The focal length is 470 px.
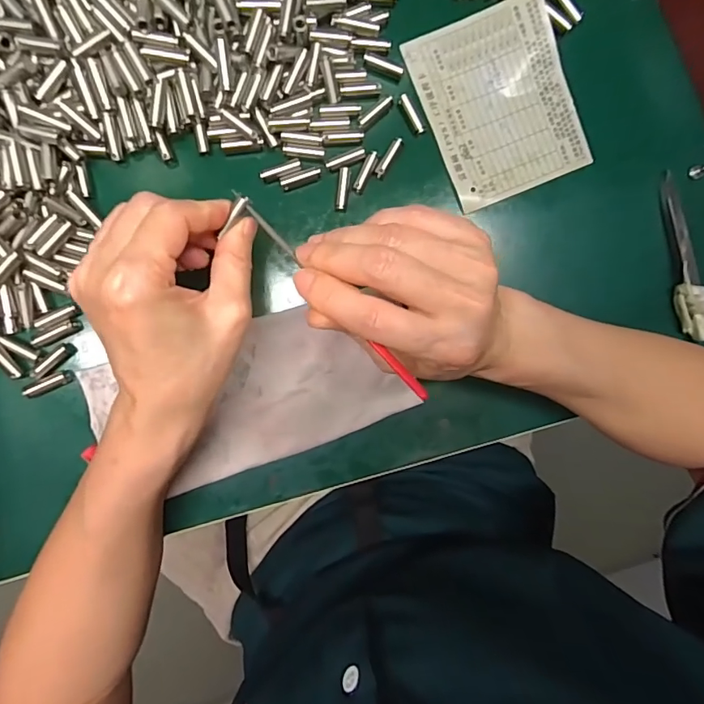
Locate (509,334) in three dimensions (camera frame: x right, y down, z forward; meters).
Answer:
(0.082, -0.009, 0.243)

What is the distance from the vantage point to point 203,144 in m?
0.275

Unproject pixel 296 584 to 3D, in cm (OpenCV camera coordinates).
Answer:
(-4.6, 19.2, 38.8)

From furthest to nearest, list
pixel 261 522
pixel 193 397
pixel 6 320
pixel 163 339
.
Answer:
pixel 261 522, pixel 6 320, pixel 193 397, pixel 163 339

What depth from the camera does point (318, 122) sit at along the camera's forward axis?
278mm

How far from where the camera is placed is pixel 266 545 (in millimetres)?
472

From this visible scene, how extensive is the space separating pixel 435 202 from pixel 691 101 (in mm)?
181

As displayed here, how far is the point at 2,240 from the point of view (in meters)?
0.260

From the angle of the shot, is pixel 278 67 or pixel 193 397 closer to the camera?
pixel 193 397

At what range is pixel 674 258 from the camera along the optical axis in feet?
0.980

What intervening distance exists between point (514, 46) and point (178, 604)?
583mm

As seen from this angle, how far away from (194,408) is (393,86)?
0.222m

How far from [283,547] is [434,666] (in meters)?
0.267

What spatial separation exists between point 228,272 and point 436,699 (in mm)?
210

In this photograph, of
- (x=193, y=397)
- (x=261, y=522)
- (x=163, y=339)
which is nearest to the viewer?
(x=163, y=339)

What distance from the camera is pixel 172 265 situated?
0.194m

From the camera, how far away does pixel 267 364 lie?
0.937ft

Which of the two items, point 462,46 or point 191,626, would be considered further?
point 191,626

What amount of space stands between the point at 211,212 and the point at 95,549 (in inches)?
6.81

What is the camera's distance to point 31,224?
26.1cm

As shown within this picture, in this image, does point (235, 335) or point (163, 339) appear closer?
point (163, 339)

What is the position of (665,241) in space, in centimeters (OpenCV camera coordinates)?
(20.2, -7.1, 30.3)

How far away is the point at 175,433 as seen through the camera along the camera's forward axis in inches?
8.67
